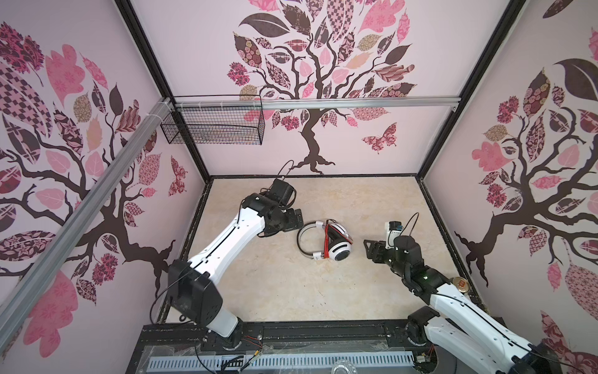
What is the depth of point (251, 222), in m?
0.521
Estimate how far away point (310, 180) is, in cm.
119.5
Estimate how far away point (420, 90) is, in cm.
93.4
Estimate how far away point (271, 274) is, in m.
0.904
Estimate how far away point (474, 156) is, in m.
0.901
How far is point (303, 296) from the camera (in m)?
0.844
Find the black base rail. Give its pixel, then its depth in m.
(314, 337), 0.771 m
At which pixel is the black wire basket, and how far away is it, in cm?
(205, 127), 122.7 cm
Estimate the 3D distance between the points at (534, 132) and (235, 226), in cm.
88.5
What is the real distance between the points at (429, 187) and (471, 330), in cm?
87.5
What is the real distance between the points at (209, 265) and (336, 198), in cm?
78.9
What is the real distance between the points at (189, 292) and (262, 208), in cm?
23.0
